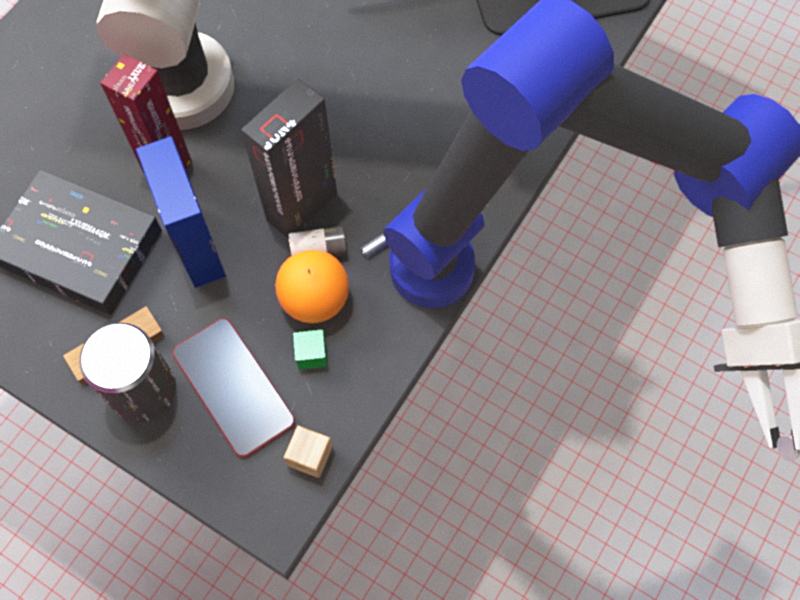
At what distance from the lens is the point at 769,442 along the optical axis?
837 mm

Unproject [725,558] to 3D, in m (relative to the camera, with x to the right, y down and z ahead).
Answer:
(0.574, 0.456, 1.769)

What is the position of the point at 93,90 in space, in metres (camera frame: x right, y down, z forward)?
(-0.379, -0.259, 1.241)

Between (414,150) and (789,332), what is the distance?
545mm

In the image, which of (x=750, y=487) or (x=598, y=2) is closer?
(x=598, y=2)

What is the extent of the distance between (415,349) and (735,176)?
1.411 ft

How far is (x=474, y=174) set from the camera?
82.0 centimetres

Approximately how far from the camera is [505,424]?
186.7 centimetres

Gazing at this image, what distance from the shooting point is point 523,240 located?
2.015 metres

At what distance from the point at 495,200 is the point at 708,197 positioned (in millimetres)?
376

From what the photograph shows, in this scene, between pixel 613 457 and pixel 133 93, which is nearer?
pixel 133 93

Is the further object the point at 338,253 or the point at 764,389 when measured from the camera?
the point at 338,253

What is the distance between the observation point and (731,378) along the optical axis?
1.898m

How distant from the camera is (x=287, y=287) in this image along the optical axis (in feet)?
3.491

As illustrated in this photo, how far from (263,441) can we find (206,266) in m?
0.203

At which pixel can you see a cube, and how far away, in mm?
(308, 451), 1024 mm

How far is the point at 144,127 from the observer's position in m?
1.066

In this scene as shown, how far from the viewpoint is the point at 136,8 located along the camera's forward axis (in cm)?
103.0
